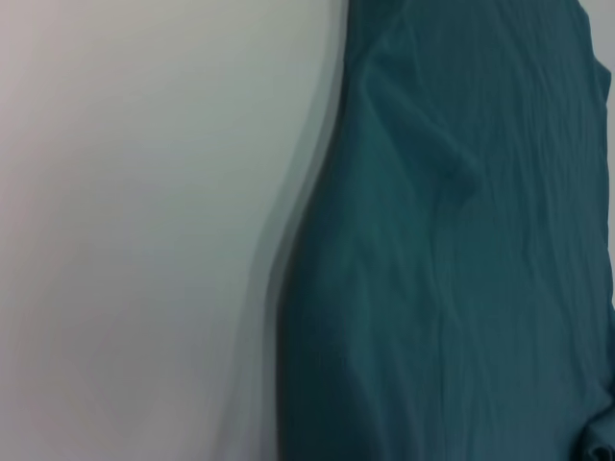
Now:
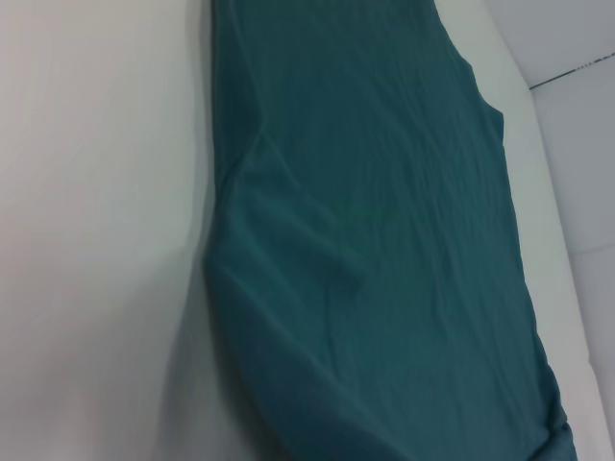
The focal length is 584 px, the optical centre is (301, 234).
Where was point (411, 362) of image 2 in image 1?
[499, 293]
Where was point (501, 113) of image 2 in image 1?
[609, 73]
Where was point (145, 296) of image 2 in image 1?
[277, 150]
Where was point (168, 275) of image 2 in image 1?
[298, 136]
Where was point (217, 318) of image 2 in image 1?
[336, 193]
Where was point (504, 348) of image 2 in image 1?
[582, 307]
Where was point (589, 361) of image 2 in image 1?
out of view
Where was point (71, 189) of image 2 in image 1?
[223, 22]
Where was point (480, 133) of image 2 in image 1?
[587, 88]
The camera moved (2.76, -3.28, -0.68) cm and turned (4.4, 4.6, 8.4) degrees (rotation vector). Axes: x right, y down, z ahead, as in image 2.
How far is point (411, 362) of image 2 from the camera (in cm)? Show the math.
Match in image 1: (499, 293)
Lens distortion: small
Corrected for the turn = (499, 293) rotated by (-4.4, -4.6, -8.4) degrees = (459, 311)
Disparity in y = 311 - 362 = -51 px
Pixels from centre = 311 - 234 = 77 px
Depth = (focal length × move down - pixels from centre × move ahead) / disparity = (584 × (-3.28) - 77 × (-0.68)) / (-51) = (-1915.52 - (-52.36)) / (-51) = -1863.16 / (-51) = 36.5 cm
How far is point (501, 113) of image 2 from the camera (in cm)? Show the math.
Match in image 1: (609, 73)
Lens distortion: small
Corrected for the turn = (609, 73) rotated by (-4.4, -4.6, -8.4) degrees = (524, 88)
Disparity in y = 88 - 113 = -25 px
Pixels from centre = 88 - 234 = -146 px
Depth = (focal length × move down - pixels from centre × move ahead) / disparity = (584 × (-3.28) - (-146) × (-0.68)) / (-25) = (-1915.52 - 99.28) / (-25) = -2014.8 / (-25) = 80.6 cm
